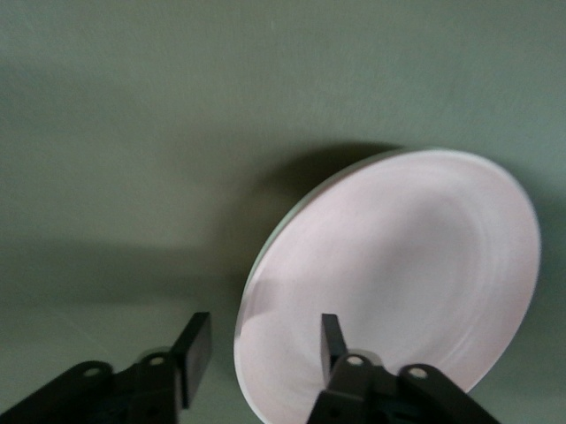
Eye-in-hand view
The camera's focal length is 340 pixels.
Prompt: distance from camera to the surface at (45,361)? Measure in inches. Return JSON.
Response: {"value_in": 7.0}

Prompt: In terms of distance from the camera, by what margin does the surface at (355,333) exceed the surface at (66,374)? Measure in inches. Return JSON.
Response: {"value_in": 3.8}

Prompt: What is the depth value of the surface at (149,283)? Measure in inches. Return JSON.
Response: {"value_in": 6.9}

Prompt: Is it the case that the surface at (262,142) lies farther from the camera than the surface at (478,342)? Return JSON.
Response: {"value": false}

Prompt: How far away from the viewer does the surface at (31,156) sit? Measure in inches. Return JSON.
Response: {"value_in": 5.8}

